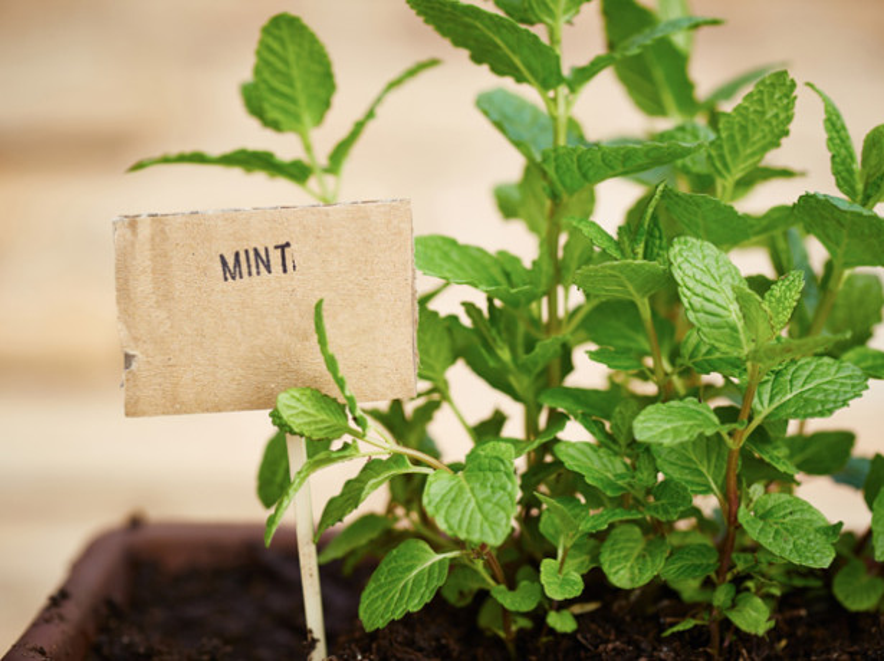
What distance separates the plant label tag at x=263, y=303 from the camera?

roughly 35.8 centimeters

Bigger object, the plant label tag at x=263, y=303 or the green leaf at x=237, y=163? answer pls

the plant label tag

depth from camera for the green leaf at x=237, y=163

roughly 39.0 centimeters

